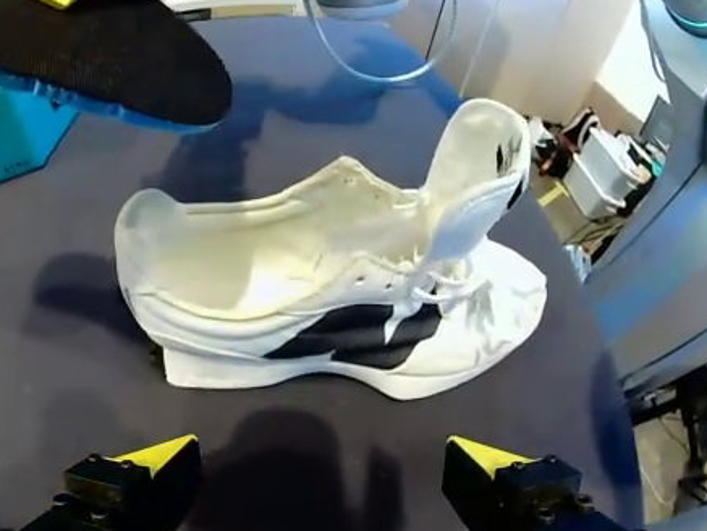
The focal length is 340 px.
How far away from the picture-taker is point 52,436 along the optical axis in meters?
0.148

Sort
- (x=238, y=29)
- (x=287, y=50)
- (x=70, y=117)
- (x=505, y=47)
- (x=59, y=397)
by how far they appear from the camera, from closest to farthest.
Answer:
(x=59, y=397)
(x=70, y=117)
(x=287, y=50)
(x=238, y=29)
(x=505, y=47)

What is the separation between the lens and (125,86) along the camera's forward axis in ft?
0.227

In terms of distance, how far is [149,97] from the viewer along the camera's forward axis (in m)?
0.077

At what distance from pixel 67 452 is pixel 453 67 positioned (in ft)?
8.252

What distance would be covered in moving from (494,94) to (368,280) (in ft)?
8.617

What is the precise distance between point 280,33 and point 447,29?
166.6 cm

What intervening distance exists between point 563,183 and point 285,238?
246.2 centimetres

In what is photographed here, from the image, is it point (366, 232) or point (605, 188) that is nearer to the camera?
point (366, 232)

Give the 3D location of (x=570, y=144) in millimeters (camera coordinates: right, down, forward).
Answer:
(1499, -880, 1923)

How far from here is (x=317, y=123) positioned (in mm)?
403

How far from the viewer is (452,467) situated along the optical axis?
0.337 feet

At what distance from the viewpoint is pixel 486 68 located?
1.980m

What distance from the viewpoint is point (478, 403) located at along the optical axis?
22.9 cm

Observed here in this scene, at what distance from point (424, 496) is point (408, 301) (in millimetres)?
132

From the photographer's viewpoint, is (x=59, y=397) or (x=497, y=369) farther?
(x=497, y=369)

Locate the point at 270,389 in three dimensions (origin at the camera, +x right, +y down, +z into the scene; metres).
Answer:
(-0.054, 0.081, 0.209)

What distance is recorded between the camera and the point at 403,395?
0.214m

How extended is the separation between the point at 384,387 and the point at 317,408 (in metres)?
0.046

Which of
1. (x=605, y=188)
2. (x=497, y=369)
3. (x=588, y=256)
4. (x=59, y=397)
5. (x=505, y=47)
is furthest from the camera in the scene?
(x=505, y=47)

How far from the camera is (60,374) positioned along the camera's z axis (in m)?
0.176

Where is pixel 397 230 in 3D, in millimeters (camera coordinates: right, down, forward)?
(26, -21, 202)

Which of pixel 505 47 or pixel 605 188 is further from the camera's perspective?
pixel 505 47
